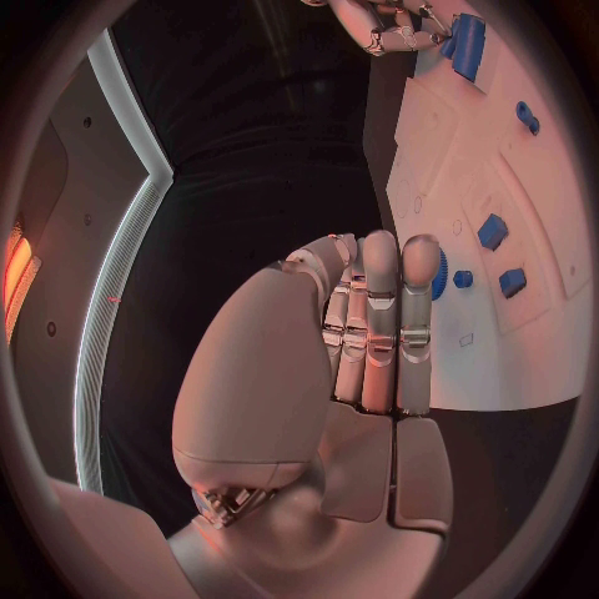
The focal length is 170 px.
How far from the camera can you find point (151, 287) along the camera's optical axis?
81.7 centimetres

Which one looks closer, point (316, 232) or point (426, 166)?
point (426, 166)

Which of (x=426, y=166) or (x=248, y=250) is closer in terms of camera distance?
(x=426, y=166)

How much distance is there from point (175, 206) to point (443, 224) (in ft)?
4.77

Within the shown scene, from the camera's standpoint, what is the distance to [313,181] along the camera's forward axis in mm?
841

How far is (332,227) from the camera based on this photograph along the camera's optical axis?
2.480 feet

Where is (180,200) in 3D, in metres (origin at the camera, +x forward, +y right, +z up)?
(0.979, -0.895, 0.583)

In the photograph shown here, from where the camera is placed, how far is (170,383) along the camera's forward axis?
2.185ft

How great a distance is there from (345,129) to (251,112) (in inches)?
24.37

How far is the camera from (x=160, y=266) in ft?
2.78

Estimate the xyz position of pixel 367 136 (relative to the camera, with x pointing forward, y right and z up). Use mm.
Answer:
(430, 214, 424)

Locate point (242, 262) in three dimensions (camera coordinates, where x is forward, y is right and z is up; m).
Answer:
(0.767, -0.280, 0.138)

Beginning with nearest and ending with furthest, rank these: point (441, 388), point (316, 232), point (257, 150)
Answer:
point (441, 388), point (316, 232), point (257, 150)

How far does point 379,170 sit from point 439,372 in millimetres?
391

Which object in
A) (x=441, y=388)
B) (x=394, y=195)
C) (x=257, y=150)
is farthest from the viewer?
(x=257, y=150)

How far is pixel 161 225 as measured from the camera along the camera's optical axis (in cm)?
94.7

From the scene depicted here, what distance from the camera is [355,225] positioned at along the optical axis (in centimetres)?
75.0

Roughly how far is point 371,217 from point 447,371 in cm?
73.7

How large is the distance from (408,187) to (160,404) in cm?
118.5

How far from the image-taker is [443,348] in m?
0.16

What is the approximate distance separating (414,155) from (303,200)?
2.249ft

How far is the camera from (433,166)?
154mm
